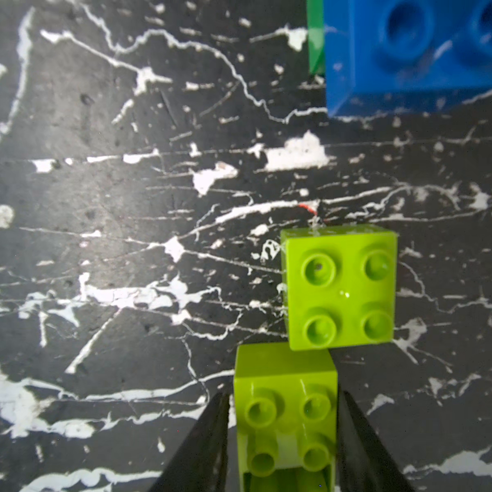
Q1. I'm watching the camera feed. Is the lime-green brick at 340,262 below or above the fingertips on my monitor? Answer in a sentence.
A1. In the image, the lime-green brick at 340,262 is above the fingertips.

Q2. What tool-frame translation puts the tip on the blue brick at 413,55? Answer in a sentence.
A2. It needs 2.2 centimeters to the right, 9.4 centimeters up and 0.7 centimeters back.

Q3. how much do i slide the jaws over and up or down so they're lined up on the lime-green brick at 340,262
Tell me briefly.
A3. About 1.5 centimeters to the right and 5.0 centimeters up.

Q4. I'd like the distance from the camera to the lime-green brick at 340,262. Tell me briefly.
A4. Depth: 7.7 centimeters.

